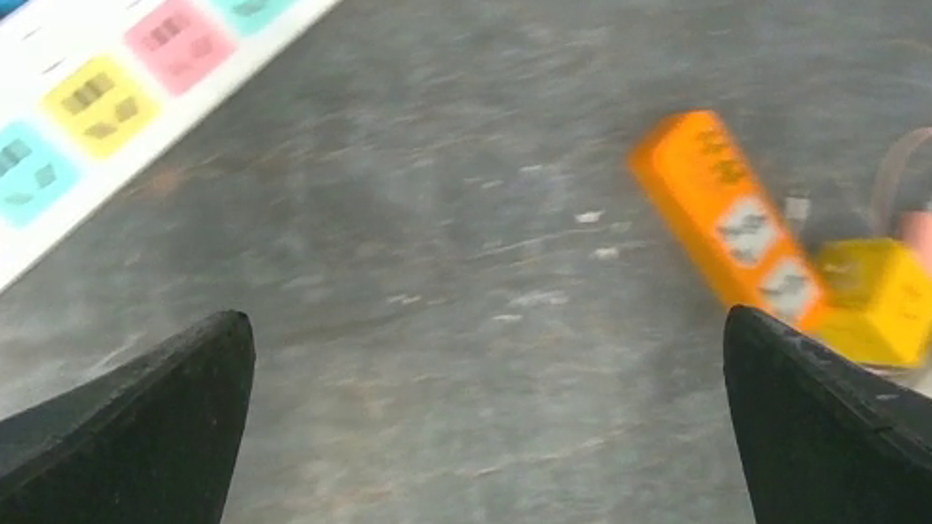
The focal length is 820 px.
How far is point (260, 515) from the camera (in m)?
0.395
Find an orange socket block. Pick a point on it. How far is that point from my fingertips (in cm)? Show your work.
Where the fingertips would meet: pixel (484, 329), depth ≈ 14.9 cm
Orange socket block: pixel (686, 162), depth ≈ 47.3 cm
Forward = object depth - fingertip depth = 47.3 - 14.9 = 32.4 cm
Right of the fingertips ≈ 11.2 cm
Down from the fingertips ≈ -5.6 cm
Total distance = sqrt(forward^2 + right^2 + down^2) = sqrt(32.4^2 + 11.2^2 + (-5.6)^2) = 34.7 cm
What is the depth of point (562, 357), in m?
0.470
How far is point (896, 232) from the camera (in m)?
0.593
